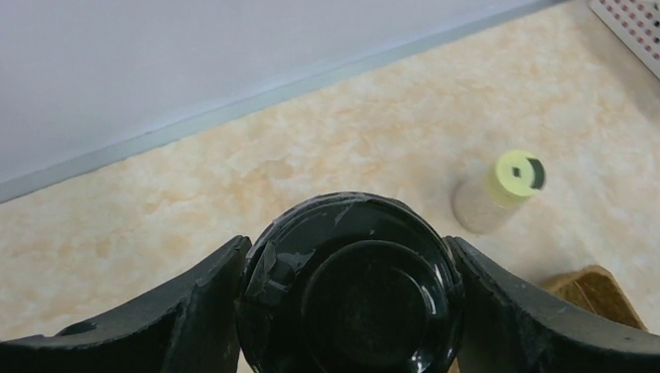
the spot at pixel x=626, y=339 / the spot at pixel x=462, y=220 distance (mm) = 424
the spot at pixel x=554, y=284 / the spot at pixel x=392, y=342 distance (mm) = 370
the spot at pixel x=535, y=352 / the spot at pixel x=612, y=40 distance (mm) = 665
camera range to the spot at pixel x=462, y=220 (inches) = 19
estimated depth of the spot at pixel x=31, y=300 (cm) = 43
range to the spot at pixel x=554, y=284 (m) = 0.40
